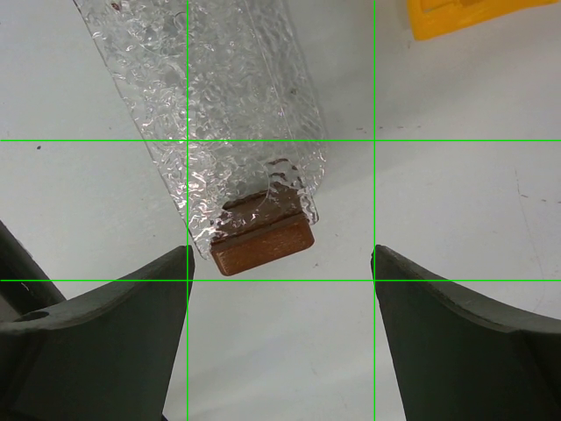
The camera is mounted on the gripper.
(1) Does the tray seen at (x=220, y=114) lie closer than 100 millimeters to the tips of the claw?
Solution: Yes.
